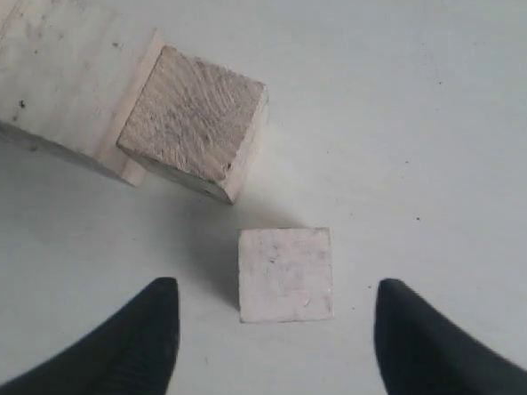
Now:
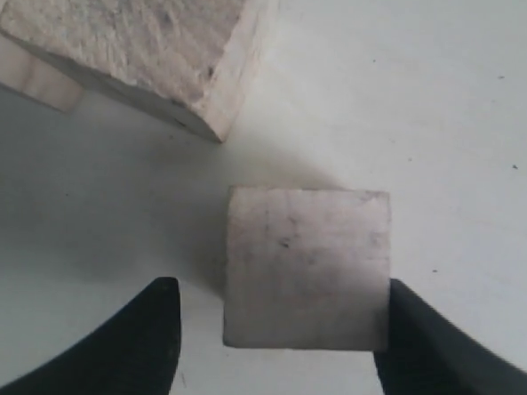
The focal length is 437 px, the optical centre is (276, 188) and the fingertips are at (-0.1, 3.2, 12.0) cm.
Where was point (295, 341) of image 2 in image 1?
[281, 316]
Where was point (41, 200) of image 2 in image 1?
[117, 243]
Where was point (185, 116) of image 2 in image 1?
[214, 189]
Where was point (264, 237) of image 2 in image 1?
[259, 258]
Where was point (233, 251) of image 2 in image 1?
[242, 267]
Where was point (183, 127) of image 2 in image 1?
[209, 195]
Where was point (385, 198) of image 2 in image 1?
[326, 231]
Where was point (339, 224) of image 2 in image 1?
[301, 247]
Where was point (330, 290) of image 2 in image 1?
[299, 285]
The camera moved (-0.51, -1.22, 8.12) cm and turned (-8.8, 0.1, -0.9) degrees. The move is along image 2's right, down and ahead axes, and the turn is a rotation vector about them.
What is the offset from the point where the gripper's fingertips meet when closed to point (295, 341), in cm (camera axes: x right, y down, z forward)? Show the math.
In image 1: (281, 316)
Lens distortion: small
With the camera's turn undone = (281, 316) rotated by (8.8, -0.1, 0.9) degrees = (279, 246)
Parallax in y = 246 - 341 = -95 px
Pixels from centre = 246 - 188 = 58 px
Depth = (focal length · move down - pixels from centre · move ahead) / parallax = (437 · (-1.22) - 58 · 8.12) / (-95) = (-533.14 - 470.96) / (-95) = -1004.1 / (-95) = 10.6 cm
Right of the camera = (x - centre x) · depth / focal length = (295 - 276) · 10.6 / 437 = 0.5 cm
Down from the camera = (y - centre y) · depth / focal length = (341 - 188) · 10.6 / 437 = 3.7 cm
Offset = (right, down, depth) - fingertips = (0.5, 3.7, 10.6) - (-0.1, 3.2, 12.0) = (0.6, 0.5, -1.4) cm
Between the fingers? yes
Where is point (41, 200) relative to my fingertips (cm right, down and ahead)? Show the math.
In image 1: (117, 243)
Lens distortion: small
With the camera's turn undone = (117, 243) rotated by (8.8, -0.1, 0.9) degrees = (117, 173)
Parallax in x = 117 - 41 = 76 px
Pixels from centre = 117 - 276 = -159 px
Depth = (focal length · move right - pixels from centre · move ahead) / parallax = (437 · (-0.51) - (-159) · 8.12) / 76 = (-222.87 - (-1291.08)) / 76 = 1068.21 / 76 = 14.1 cm
Right of the camera = (x - centre x) · depth / focal length = (41 - 276) · 14.1 / 437 = -7.6 cm
Down from the camera = (y - centre y) · depth / focal length = (200 - 188) · 14.1 / 437 = 0.4 cm
Offset = (right, down, depth) - fingertips = (-7.6, 0.4, 14.1) - (-0.1, 3.2, 12.0) = (-7.5, -2.8, 2.1) cm
Between the fingers? no
